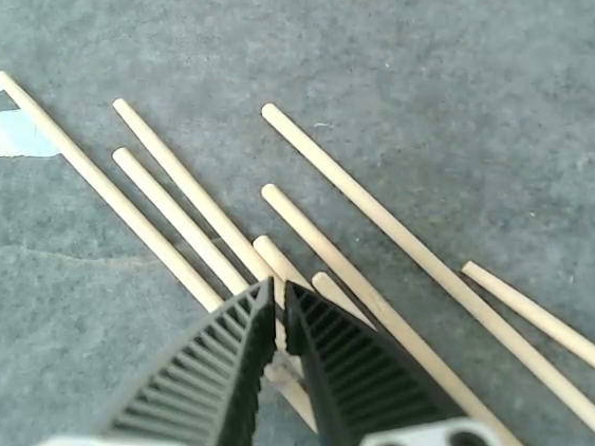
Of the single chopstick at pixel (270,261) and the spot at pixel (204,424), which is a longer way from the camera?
single chopstick at pixel (270,261)
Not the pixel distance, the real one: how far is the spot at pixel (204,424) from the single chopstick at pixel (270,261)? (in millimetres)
72
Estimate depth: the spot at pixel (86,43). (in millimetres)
168
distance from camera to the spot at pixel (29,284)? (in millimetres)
147
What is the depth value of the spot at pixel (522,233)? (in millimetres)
152
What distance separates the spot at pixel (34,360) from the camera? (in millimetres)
141
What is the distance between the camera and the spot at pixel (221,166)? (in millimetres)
157
